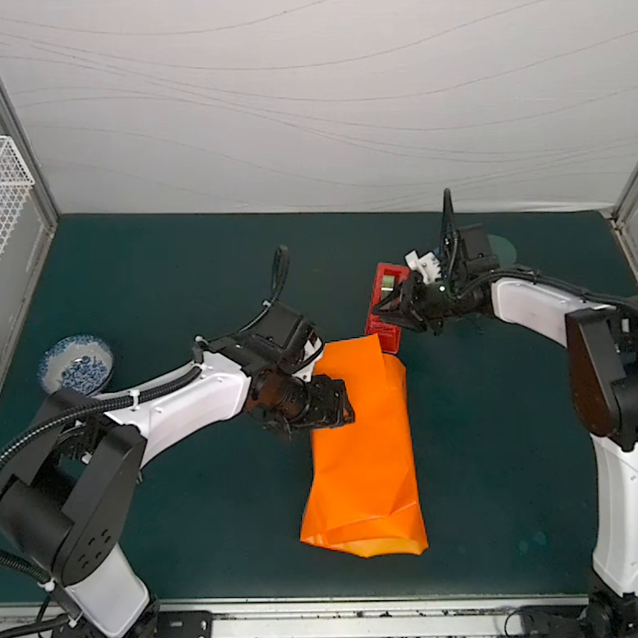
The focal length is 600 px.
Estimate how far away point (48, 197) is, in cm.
121.9
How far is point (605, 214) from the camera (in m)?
1.29
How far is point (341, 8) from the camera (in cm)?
94.0
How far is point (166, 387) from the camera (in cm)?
54.7
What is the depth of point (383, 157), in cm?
119.3
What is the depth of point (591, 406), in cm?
60.1
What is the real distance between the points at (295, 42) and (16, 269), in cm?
70.3
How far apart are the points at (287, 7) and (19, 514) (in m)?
0.79
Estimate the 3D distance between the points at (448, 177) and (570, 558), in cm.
70.7
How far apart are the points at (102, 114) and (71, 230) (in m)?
0.27
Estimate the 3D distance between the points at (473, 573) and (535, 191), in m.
0.76
